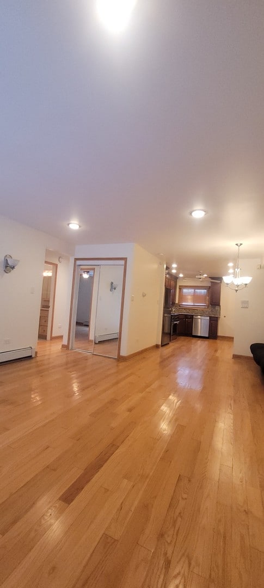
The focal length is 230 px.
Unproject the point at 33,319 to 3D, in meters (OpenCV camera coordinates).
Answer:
(-1.94, 0.51, 4.56)

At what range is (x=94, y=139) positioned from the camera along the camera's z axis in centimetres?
187

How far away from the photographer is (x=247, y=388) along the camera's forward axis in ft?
11.9

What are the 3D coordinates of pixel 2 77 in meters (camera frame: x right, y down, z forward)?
(-0.78, -1.31, 1.40)

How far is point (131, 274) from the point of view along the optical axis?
15.9ft

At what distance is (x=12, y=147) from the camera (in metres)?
2.06

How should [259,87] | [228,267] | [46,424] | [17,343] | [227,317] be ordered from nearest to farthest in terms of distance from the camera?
[259,87], [46,424], [17,343], [228,267], [227,317]

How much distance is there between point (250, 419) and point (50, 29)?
354 centimetres

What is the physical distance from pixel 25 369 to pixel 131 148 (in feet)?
11.8

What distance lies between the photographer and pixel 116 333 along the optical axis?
17.0ft

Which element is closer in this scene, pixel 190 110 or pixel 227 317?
pixel 190 110

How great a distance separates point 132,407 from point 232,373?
8.39 ft

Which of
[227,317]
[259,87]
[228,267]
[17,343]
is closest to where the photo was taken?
[259,87]

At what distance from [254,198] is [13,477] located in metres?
3.31

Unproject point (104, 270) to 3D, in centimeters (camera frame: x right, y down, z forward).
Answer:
(-65, -54, 539)

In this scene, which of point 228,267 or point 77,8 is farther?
point 228,267

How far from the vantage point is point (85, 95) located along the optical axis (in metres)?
1.47

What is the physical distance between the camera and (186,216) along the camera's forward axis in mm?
3223

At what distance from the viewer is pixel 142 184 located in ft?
8.20

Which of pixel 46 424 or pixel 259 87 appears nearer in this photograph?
pixel 259 87

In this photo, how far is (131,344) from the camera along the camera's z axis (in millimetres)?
5031

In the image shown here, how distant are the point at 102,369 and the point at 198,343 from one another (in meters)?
4.66

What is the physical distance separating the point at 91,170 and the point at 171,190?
89 centimetres
